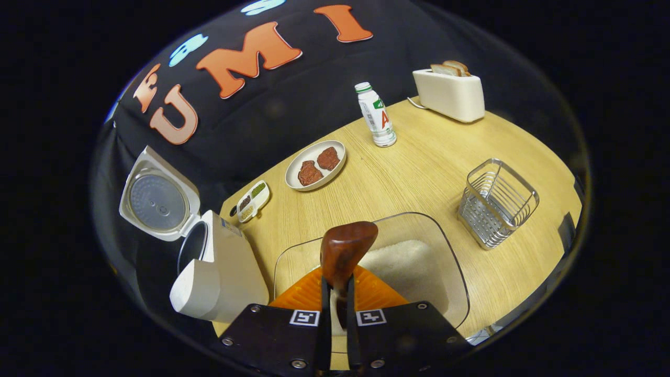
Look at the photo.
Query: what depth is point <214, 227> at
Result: about 268 millimeters
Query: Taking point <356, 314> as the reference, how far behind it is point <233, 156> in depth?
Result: about 546 millimeters
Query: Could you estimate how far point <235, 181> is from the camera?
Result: about 696 millimeters
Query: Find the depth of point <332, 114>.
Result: about 605 millimeters
